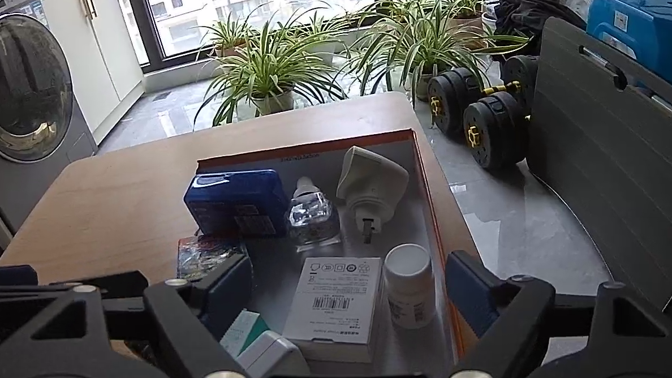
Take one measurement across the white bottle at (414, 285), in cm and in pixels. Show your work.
Actual size ≈ 3.1 cm
Endpoints: (386, 290), (434, 282)
Size in the image = sqrt((434 - 386)^2 + (290 - 282)^2) = 49 px
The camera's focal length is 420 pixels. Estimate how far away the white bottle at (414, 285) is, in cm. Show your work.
Depth = focal length * actual size / size in the image = 420 * 3.1 / 49 = 26.6 cm
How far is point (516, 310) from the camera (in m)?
0.076
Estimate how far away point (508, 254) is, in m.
0.777
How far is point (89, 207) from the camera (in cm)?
49.2
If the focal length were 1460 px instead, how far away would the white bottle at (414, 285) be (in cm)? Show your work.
Depth = focal length * actual size / size in the image = 1460 * 3.1 / 49 = 92.4 cm
